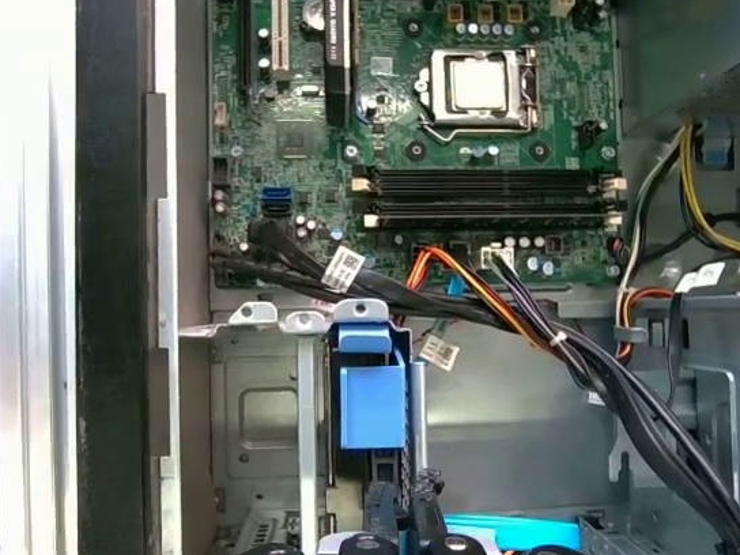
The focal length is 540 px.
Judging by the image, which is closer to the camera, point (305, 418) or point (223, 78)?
point (305, 418)

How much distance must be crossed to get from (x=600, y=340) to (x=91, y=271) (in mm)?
291

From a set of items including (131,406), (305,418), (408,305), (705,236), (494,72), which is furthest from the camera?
(494,72)

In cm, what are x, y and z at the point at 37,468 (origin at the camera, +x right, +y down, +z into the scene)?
(-19.6, 11.2, 30.9)

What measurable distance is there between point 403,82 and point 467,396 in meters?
0.195

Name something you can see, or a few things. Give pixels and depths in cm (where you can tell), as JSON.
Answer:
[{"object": "blue latch", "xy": [372, 401], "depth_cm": 17.1}, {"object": "motherboard", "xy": [478, 127], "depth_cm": 32.6}, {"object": "disk", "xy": [518, 527]}]

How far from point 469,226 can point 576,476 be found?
0.568 feet

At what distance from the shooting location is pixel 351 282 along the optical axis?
0.248 metres

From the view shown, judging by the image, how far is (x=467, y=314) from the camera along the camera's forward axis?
0.264 meters

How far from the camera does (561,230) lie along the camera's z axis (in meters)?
0.325

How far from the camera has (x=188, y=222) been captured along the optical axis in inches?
9.94

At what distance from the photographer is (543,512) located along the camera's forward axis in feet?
1.081

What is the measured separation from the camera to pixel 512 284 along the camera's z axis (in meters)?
0.276

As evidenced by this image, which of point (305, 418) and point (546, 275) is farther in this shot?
point (546, 275)

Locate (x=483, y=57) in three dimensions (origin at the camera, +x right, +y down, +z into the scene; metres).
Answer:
(0.068, -0.132, 0.327)

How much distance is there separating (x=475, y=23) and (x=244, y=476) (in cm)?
30.6

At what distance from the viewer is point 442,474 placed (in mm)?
328

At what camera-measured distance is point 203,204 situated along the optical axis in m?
0.292
